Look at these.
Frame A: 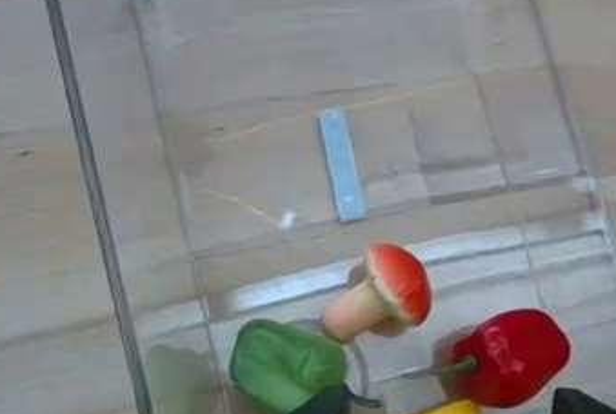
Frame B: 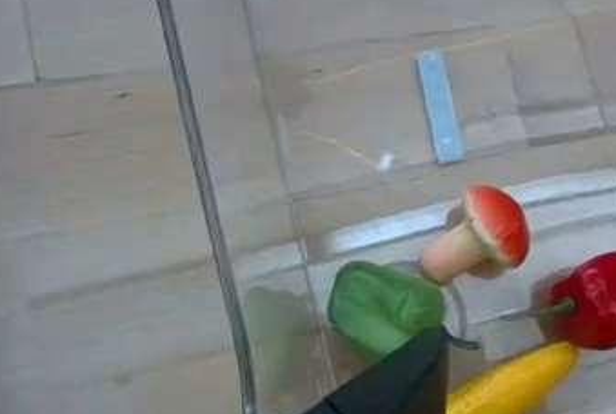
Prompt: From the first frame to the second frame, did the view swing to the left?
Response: yes

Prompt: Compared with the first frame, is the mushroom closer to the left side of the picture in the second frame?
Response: no

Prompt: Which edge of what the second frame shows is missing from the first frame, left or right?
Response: left

